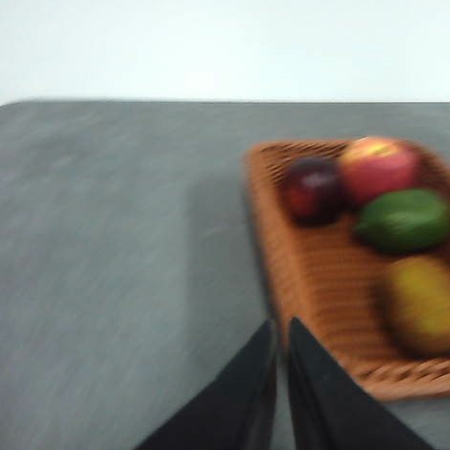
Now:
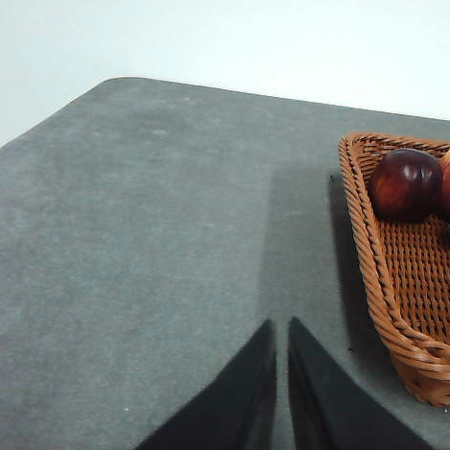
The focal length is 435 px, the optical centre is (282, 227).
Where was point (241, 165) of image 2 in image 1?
[152, 187]
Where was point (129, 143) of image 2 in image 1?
[27, 181]
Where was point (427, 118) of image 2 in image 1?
[331, 103]
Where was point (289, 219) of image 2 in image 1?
[208, 239]
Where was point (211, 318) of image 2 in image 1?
[142, 365]
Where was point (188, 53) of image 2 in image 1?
[77, 67]
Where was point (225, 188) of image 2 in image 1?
[138, 216]
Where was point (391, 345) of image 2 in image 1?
hidden
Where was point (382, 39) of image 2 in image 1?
[275, 33]
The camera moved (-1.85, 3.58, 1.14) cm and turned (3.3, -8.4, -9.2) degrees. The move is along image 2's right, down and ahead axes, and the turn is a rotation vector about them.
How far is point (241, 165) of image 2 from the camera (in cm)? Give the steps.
In image 1: (152, 187)
Lens distortion: small
Without the rotation = (152, 187) rotated by (-3.3, 8.4, 9.2) degrees = (225, 198)
Shift in y = 198 - 165 = 33 px
Pixels from centre = 198 - 227 = -29 px
Depth = (focal length · move down - pixels from centre · move ahead) / shift = (435 · 3.58 - (-29) · 1.14) / 33 = (1557.3 - (-33.06)) / 33 = 1590.36 / 33 = 48.2 cm
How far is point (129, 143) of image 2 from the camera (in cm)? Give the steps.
In image 1: (27, 181)
Lens distortion: small
Without the rotation = (27, 181) rotated by (-3.3, 8.4, 9.2) degrees = (115, 176)
Shift in y = 176 - 143 = 33 px
Pixels from centre = 176 - 227 = -51 px
Depth = (focal length · move down - pixels from centre · move ahead) / shift = (435 · 3.58 - (-51) · 1.14) / 33 = (1557.3 - (-58.14)) / 33 = 1615.44 / 33 = 49.0 cm
